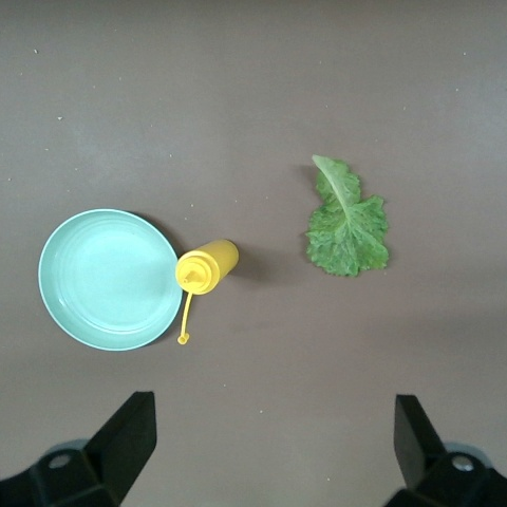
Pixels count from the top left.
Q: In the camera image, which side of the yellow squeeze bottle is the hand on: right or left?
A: Right
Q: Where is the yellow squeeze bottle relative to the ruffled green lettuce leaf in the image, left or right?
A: Left
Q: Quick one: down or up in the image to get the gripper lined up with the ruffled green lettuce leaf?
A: Up
